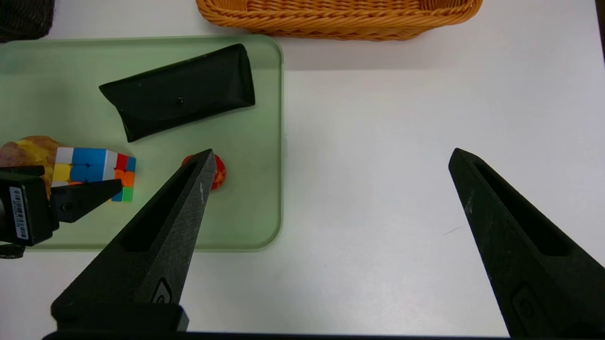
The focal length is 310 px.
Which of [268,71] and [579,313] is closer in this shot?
[579,313]

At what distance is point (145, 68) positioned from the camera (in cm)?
39.9

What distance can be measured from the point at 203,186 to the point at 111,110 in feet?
1.197

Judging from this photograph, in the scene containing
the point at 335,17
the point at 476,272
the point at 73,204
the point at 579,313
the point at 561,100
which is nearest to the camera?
the point at 579,313

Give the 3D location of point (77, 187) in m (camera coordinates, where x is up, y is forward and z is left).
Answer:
(-0.012, 0.249, 0.186)

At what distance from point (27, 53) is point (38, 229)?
316 millimetres

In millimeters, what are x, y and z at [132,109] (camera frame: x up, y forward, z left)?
(73, 357, 202)

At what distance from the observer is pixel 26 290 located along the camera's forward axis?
36.0cm

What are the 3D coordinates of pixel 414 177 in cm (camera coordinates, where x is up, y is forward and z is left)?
(-0.6, 36.9, -13.2)

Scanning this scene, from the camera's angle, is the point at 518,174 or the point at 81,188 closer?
the point at 81,188

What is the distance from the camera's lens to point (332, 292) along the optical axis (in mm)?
352

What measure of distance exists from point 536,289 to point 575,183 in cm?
39.9

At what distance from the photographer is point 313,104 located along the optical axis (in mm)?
387

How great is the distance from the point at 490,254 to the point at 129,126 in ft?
1.298

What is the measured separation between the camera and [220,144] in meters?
0.380

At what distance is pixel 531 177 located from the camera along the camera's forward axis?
1.201 ft

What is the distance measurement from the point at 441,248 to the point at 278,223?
0.633 feet

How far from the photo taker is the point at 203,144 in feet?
1.247

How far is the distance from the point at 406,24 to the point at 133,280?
333 millimetres

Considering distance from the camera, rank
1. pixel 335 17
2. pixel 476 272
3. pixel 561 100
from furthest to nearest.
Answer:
pixel 561 100, pixel 476 272, pixel 335 17

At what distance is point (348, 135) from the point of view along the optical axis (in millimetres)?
380

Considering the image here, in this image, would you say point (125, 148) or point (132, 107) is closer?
point (132, 107)

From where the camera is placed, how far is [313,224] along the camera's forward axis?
0.364m
